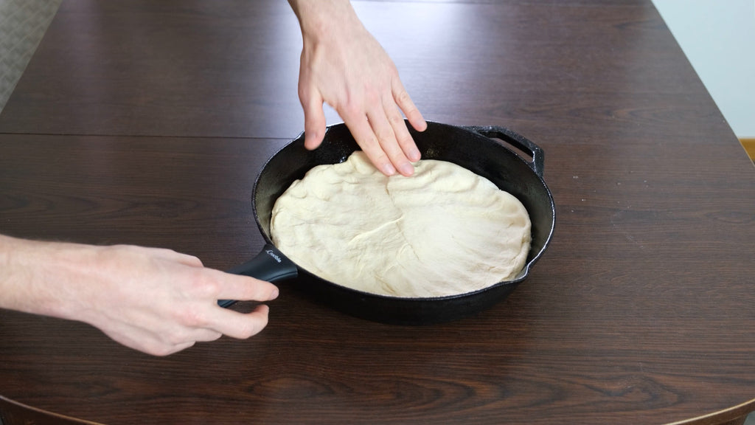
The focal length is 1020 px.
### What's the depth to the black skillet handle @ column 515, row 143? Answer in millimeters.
1132 mm

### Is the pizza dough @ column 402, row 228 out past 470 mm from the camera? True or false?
true

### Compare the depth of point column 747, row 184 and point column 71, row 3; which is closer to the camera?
point column 747, row 184

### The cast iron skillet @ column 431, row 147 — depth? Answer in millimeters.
1171 mm

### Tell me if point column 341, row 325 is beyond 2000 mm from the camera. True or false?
false

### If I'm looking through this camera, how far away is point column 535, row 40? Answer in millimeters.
1449 mm

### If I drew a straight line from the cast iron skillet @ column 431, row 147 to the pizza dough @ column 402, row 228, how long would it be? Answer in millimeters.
141 mm

